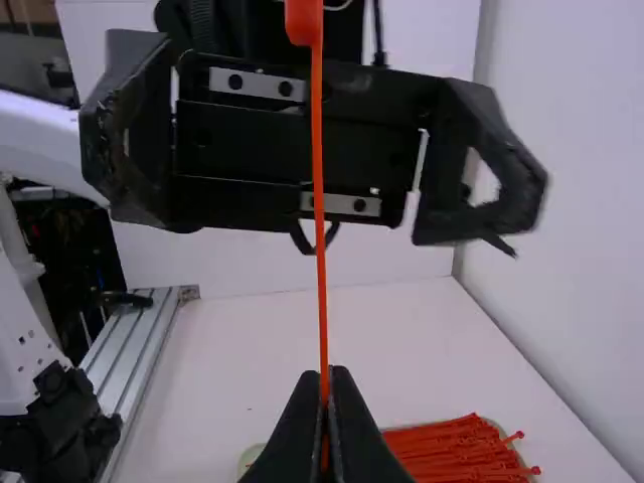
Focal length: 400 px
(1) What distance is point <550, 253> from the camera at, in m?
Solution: about 0.664m
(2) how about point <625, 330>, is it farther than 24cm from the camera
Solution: yes
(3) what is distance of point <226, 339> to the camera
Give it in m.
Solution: about 0.782m
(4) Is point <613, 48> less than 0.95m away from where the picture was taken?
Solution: yes
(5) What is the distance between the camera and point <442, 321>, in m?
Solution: about 0.822m
